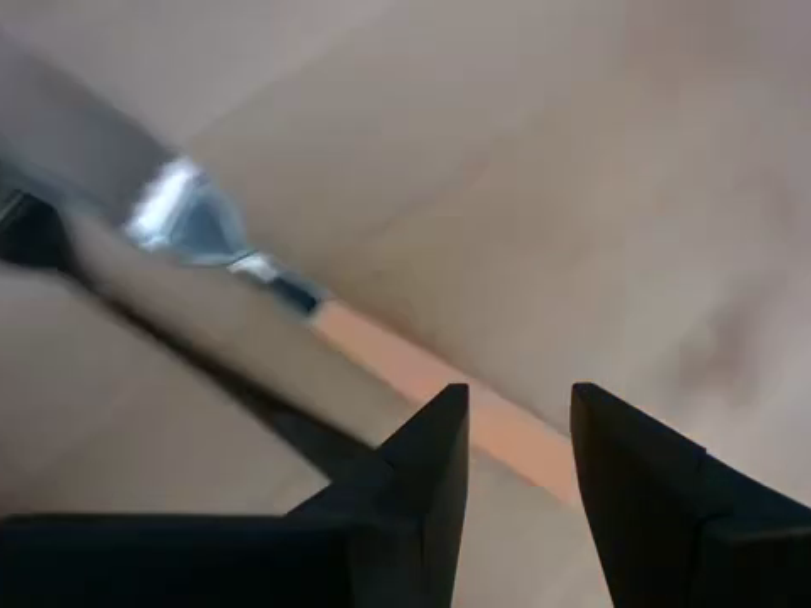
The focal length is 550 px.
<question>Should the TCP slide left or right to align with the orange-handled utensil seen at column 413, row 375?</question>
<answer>left</answer>
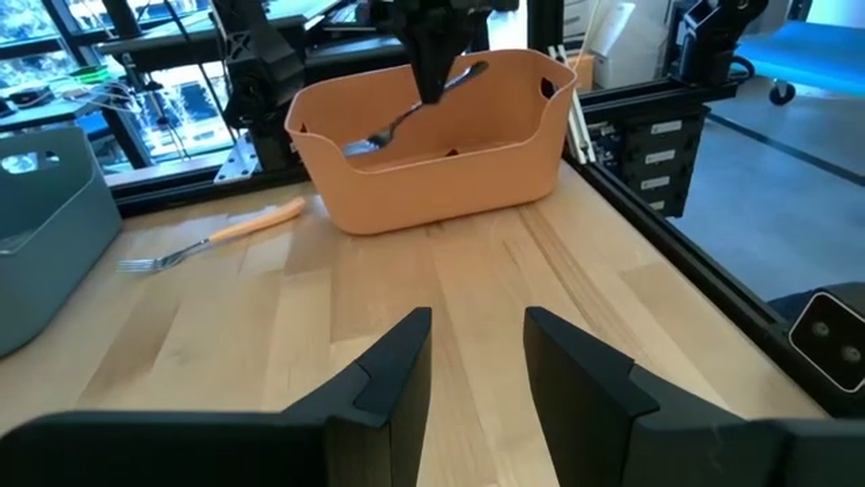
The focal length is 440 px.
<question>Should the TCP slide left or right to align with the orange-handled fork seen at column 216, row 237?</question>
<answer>left</answer>
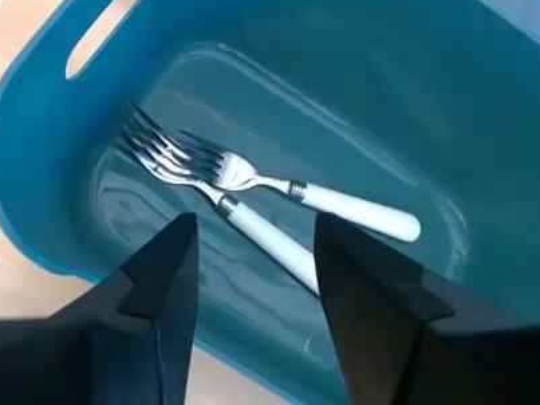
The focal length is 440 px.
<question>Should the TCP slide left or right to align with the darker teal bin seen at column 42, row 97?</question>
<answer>left</answer>
